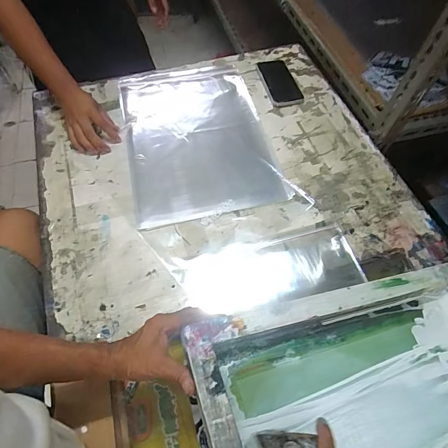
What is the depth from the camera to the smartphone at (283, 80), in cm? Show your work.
Edge pixels: (269, 61), (289, 105)
Physical span across the view ~ 12.0 cm
Span in pixels = sqrt((289 - 269)**2 + (105 - 61)**2) = 48 px
Focal length ~ 330 px
Distance from the camera = focal length * physical span / span in pixels = 330 * 12.0 / 48 = 82.5 cm
